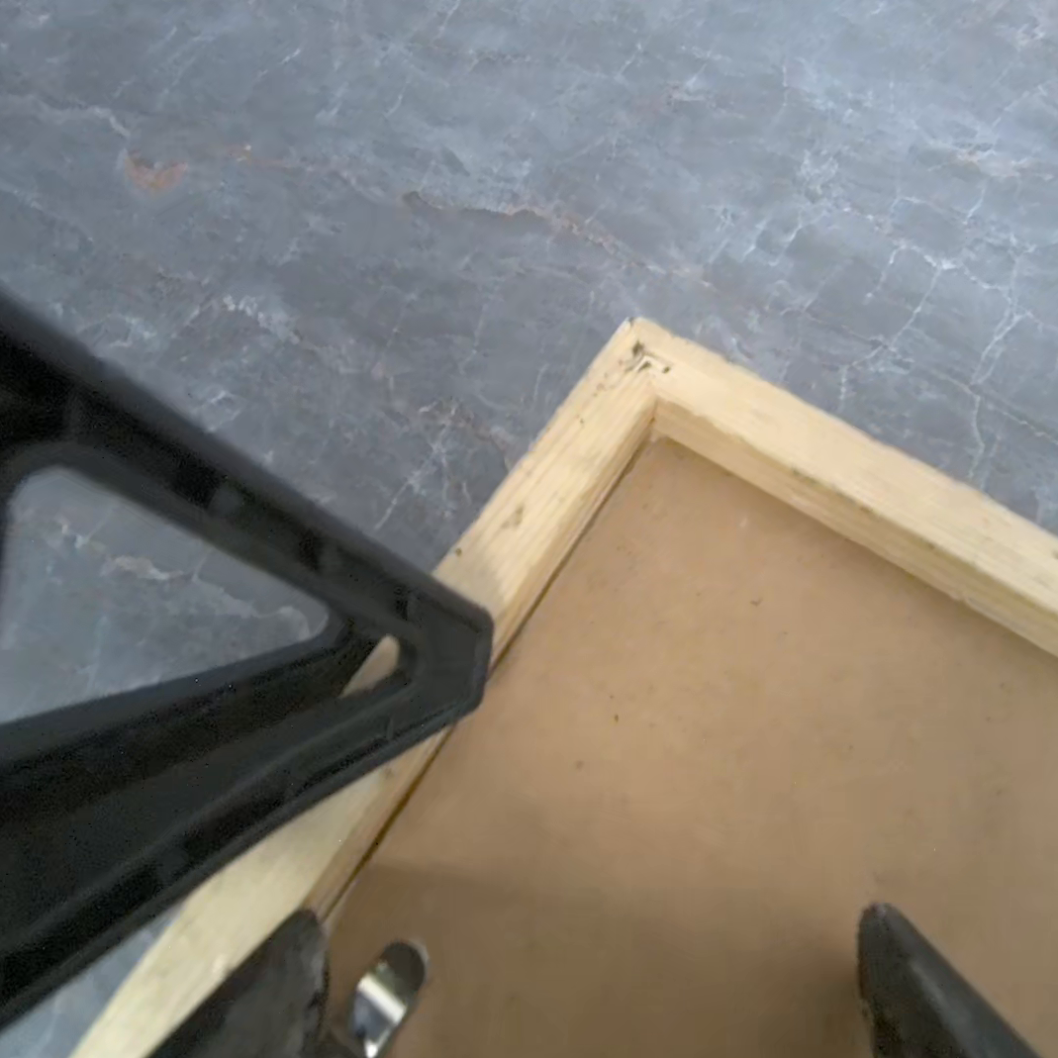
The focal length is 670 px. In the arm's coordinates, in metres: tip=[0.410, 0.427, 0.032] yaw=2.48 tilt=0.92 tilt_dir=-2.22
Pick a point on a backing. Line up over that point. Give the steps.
Backing: pixel (748, 769)
Where the gripper would land: (583, 951)
Error right in the picture ≈ 0.028 m
Error up in the picture ≈ 0.024 m
Picture right, in the arm's axes = (cos(yaw), sin(yaw)) = (cos(2.48), sin(2.48)) = (-0.789, 0.614)
Picture up, in the arm's axes = (-sin(yaw), cos(yaw)) = (-0.614, -0.789)
Move = error right × picture right + error up × picture up = 0.028 × (-0.789, 0.614) + 0.024 × (-0.614, -0.789) = (-0.037, -0.002) m
Target = tip + move = (0.410, 0.427) + (-0.037, -0.002) = (0.373, 0.425) m
Length of the move = √((-0.037)² + (-0.002)²) = 0.037 m
Lined up before the move (within 0.02 m)? 0.037 ≥ 0.02, so no
